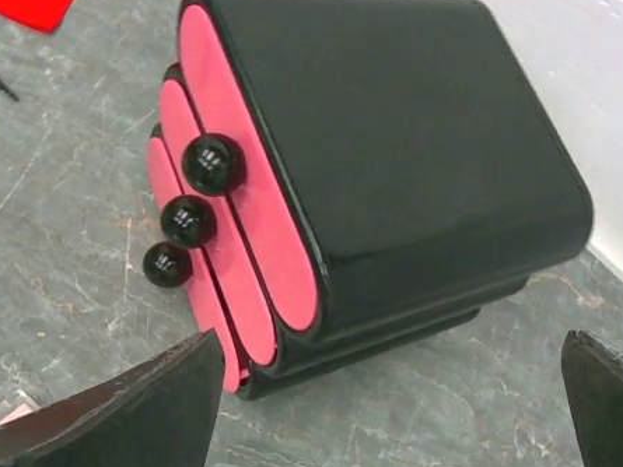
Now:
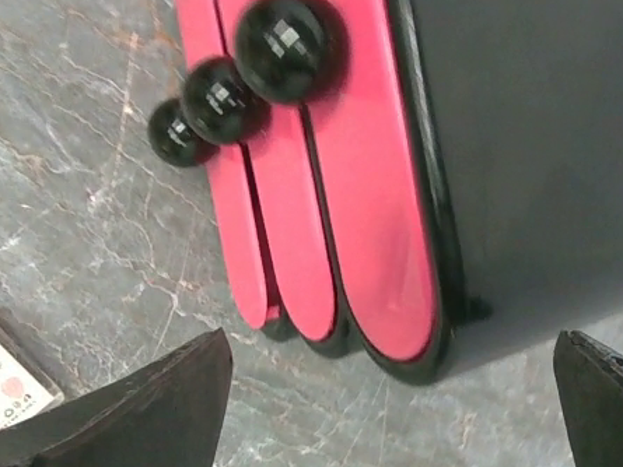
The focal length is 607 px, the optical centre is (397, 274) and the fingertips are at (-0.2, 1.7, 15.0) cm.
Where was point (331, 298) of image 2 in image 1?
[270, 322]
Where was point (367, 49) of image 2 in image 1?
[254, 158]
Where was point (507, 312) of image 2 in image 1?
[358, 266]
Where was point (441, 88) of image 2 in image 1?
[290, 157]
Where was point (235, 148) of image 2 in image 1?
[200, 257]
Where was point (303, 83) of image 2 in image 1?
[222, 176]
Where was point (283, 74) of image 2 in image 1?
[211, 176]
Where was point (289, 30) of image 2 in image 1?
[210, 153]
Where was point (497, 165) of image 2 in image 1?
[332, 192]
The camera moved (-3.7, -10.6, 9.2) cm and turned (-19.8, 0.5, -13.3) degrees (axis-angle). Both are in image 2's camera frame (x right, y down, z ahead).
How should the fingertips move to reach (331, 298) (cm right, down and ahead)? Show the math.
Match in image 1: (270, 322)
Lens distortion: small
Without the rotation = (270, 322) rotated by (19.8, -0.5, 13.3) degrees = (276, 77)
Shift in y = 77 − 298 = -221 px
Pixels from centre = 77 − 274 = -197 px
Depth = (focal length × move down − pixels from centre × move ahead) / shift = (607 × (-10.6) − (-197) × 9.2) / (-221) = (-6434.2 − (-1812.4)) / (-221) = -4621.8 / (-221) = 20.9 cm
Right of the camera = (x − centre x) × depth / focal length = (331 − 397) × 20.9 / 607 = -2.3 cm
Down from the camera = (y − centre y) × depth / focal length = (298 − 274) × 20.9 / 607 = 0.8 cm
From the fingertips = (right, down, depth) − fingertips = (-2.3, 0.8, 20.9) − (-0.2, 1.7, 15.0) = (-2.1, -0.9, 5.9) cm
Between the fingers? no
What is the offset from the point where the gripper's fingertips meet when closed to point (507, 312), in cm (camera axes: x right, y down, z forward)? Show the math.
Match in image 1: (358, 266)
Lens distortion: small
Without the rotation = (358, 266) rotated by (19.8, -0.5, 13.3) degrees = (378, 38)
Shift in y = 38 − 312 = -274 px
Pixels from centre = 38 − 274 = -236 px
Depth = (focal length × move down − pixels from centre × move ahead) / shift = (607 × (-10.6) − (-236) × 9.2) / (-274) = (-6434.2 − (-2171.2)) / (-274) = -4263 / (-274) = 15.6 cm
Right of the camera = (x − centre x) × depth / focal length = (507 − 397) × 15.6 / 607 = 2.8 cm
Down from the camera = (y − centre y) × depth / focal length = (312 − 274) × 15.6 / 607 = 1.0 cm
From the fingertips = (right, down, depth) − fingertips = (2.8, 1.0, 15.6) − (-0.2, 1.7, 15.0) = (3.0, -0.7, 0.6) cm
Between the fingers? maybe
